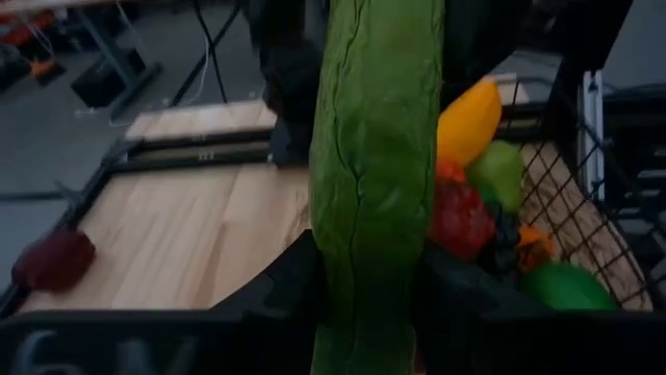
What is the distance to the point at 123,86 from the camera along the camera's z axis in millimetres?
2710

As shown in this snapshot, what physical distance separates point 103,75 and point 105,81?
0.052 metres

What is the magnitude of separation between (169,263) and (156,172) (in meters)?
0.208

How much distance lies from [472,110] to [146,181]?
522 millimetres

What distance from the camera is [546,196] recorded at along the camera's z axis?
1.352ft

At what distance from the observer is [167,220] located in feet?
1.654

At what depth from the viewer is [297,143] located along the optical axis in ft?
1.708

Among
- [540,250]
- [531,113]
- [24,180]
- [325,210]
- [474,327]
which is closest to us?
[474,327]

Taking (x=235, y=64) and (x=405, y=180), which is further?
(x=235, y=64)

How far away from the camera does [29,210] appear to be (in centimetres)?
197.3

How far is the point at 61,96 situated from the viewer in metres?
2.947

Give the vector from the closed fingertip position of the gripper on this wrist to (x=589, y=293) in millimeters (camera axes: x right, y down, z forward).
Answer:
(168, 53, 125)

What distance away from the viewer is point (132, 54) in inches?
110.61

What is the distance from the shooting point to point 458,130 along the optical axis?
344 mm

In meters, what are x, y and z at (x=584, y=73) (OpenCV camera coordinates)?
(0.301, -0.142, 0.403)

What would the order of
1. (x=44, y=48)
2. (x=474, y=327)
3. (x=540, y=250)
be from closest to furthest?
(x=474, y=327) < (x=540, y=250) < (x=44, y=48)

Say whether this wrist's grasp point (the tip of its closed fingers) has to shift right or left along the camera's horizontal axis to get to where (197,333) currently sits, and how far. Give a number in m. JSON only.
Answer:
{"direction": "left", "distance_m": 0.024}

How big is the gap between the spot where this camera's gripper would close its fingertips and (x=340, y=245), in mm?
27

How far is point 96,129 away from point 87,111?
0.351 m

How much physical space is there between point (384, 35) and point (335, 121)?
2.2 centimetres

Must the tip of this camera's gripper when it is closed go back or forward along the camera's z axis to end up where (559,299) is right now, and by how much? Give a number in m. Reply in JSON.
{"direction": "forward", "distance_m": 0.126}

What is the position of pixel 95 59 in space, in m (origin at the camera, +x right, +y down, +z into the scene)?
(-2.427, -1.321, 3.369)

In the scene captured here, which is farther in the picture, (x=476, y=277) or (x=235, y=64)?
(x=235, y=64)

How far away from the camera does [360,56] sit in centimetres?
7.8

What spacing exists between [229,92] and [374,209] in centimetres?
263.4

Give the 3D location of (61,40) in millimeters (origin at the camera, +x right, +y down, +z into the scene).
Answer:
(-2896, -1594, 3531)

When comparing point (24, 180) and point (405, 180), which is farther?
point (24, 180)
